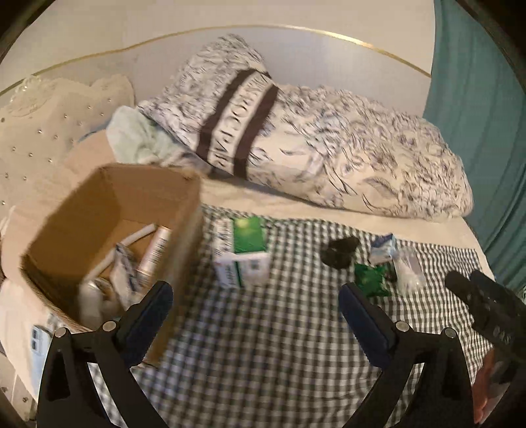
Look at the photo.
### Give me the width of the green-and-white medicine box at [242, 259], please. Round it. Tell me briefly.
Close to 8 centimeters.

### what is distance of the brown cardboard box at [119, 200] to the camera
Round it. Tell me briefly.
About 37 centimeters from the camera.

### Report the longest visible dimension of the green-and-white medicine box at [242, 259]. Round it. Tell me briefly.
Estimated 11 centimeters.

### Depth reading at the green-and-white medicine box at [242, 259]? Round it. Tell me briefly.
28 centimeters.

